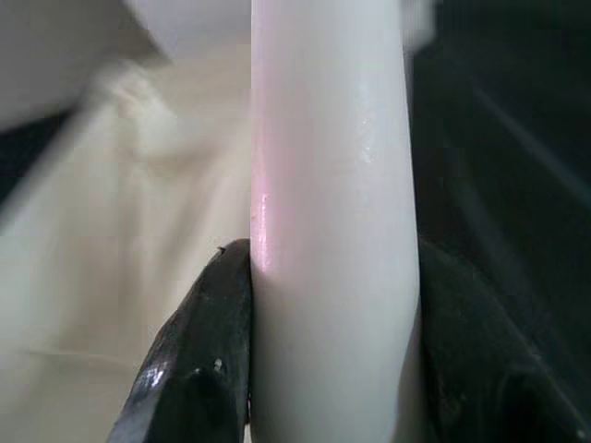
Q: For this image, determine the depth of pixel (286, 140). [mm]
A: 75 millimetres
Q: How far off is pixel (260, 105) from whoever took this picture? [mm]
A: 82 millimetres
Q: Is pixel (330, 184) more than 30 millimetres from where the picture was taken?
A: Yes
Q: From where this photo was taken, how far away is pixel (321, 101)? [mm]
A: 74 millimetres
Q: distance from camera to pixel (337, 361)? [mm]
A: 64 millimetres
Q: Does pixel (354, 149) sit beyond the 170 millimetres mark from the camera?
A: No
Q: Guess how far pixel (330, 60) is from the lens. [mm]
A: 75 millimetres
